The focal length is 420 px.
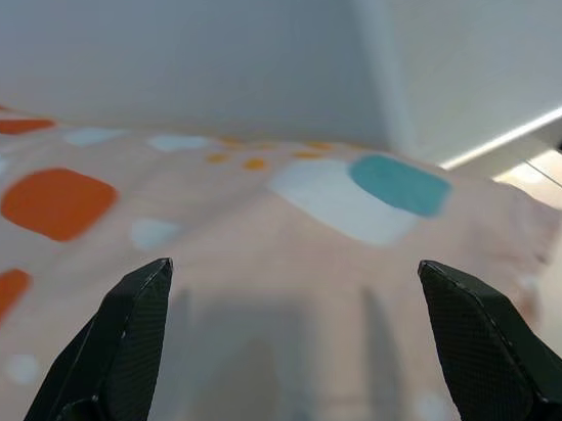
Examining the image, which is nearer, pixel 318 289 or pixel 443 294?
pixel 443 294

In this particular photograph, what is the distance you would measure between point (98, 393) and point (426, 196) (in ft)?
0.60

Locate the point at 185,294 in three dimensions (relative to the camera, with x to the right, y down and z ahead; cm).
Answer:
(-3.8, 3.3, 16.2)

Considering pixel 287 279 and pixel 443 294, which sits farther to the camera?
pixel 287 279

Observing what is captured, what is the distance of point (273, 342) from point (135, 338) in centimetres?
7.6

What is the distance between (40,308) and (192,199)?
3.19 inches

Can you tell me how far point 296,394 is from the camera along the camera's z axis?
14.1 centimetres

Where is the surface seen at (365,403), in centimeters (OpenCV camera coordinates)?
(2.9, 6.7, 14.3)

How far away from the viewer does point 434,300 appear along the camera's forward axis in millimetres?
108

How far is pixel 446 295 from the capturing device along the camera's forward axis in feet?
0.33

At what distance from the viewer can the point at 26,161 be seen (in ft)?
0.81

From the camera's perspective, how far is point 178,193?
20.8 centimetres

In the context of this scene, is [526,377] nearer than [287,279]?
Yes

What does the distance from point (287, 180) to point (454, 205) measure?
0.273 feet

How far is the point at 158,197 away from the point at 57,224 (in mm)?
52

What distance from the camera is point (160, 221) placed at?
19.2 cm

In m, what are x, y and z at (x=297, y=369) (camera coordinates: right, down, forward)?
(0.006, 0.056, 0.146)

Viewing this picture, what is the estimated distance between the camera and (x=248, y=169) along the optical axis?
0.733 feet

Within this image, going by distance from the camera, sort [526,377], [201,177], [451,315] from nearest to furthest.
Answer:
[526,377] → [451,315] → [201,177]

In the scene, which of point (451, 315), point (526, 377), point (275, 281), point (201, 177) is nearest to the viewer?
point (526, 377)

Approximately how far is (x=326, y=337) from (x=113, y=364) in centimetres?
9.7

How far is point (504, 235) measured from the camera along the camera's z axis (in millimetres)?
200

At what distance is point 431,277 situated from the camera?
11.0cm
